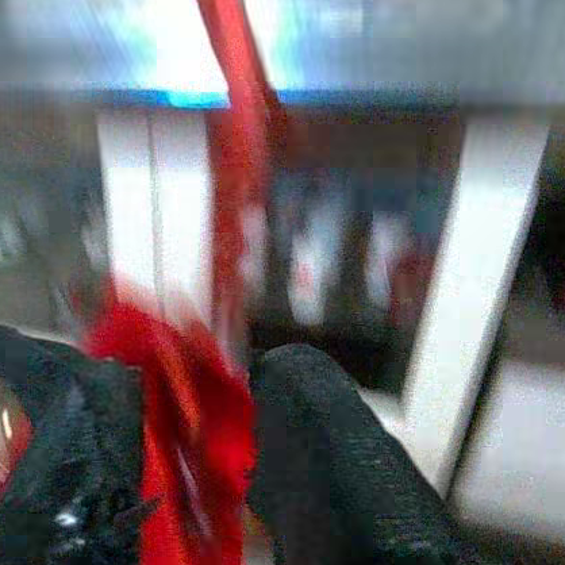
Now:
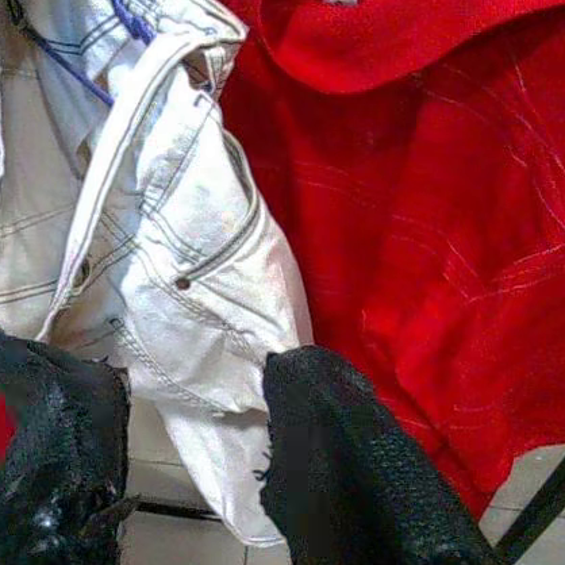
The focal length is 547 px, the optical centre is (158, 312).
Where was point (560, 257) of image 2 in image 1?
out of view
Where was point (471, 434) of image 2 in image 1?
out of view
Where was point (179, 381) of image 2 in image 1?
out of view
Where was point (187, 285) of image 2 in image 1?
out of view
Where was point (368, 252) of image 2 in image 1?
out of view
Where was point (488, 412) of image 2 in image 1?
out of view
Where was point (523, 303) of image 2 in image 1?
out of view
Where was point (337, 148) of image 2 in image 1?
out of view
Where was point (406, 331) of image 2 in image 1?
out of view
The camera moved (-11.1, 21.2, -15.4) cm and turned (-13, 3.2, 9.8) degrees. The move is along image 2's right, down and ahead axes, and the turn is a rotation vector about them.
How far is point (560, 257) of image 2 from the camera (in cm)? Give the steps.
In image 1: out of view, so can't triangulate
Depth by eye ≈ 25.9 cm
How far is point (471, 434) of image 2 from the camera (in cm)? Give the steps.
In image 1: out of view, so can't triangulate
Depth by eye ≈ 33.2 cm
